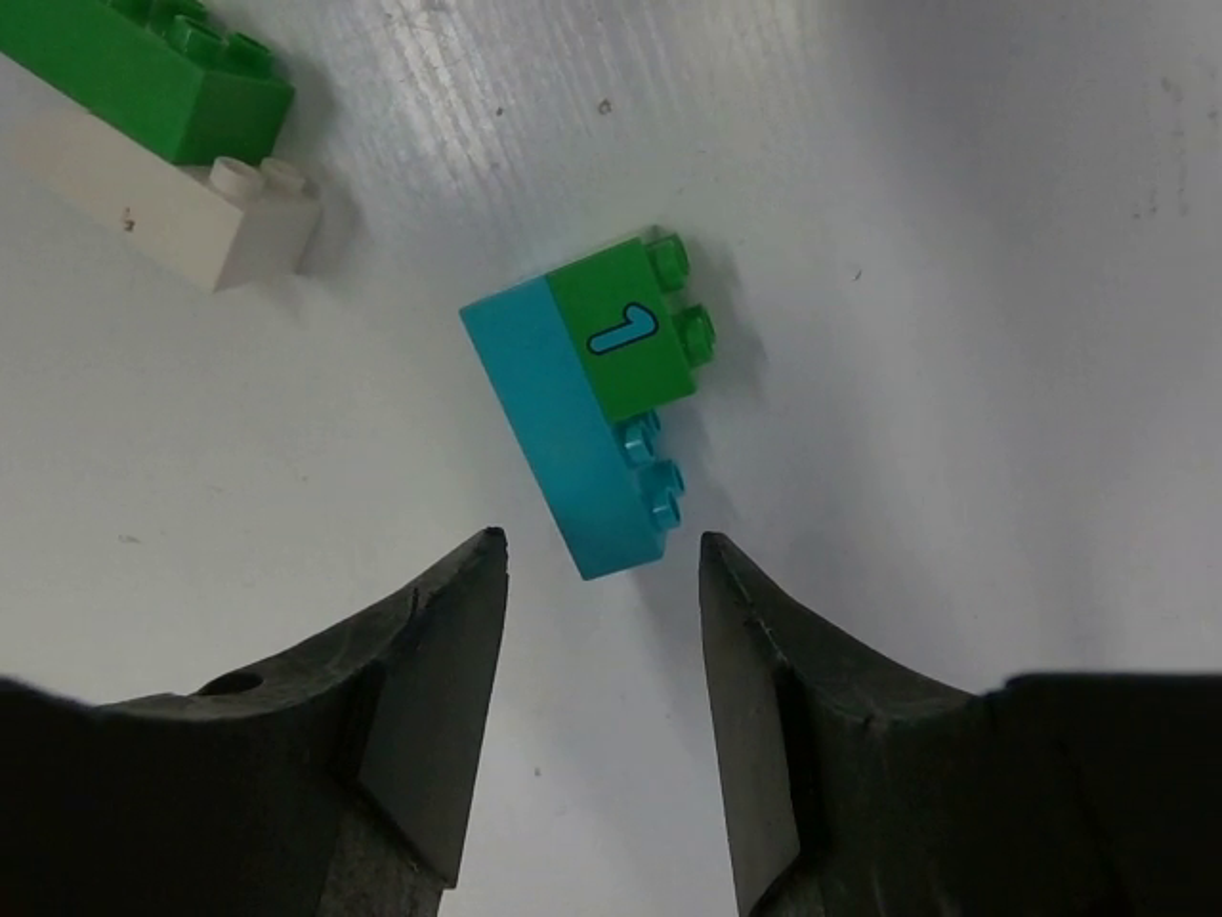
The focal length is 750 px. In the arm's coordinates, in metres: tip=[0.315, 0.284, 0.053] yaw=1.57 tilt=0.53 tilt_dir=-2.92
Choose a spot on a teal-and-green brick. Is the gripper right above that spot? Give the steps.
Teal-and-green brick: pixel (575, 430)
Spot straight below the gripper: (607, 527)
Gap right in the picture ≈ -0.006 m
Gap up in the picture ≈ 0.021 m
Picture right, in the arm's axes = (cos(yaw), sin(yaw)) = (cos(1.57), sin(1.57)) = (0.001, 1.000)
Picture up, in the arm's axes = (-sin(yaw), cos(yaw)) = (-1.000, 0.001)
Move = gap right × picture right + gap up × picture up = -0.006 × (0.001, 1.000) + 0.021 × (-1.000, 0.001) = (-0.021, -0.006) m
Target = tip + move = (0.315, 0.284) + (-0.021, -0.006) = (0.294, 0.278) m
Length of the move = √((-0.021)² + (-0.006)²) = 0.022 m
Lined up (within 0.02 m)? 0.022 ≥ 0.02, so no
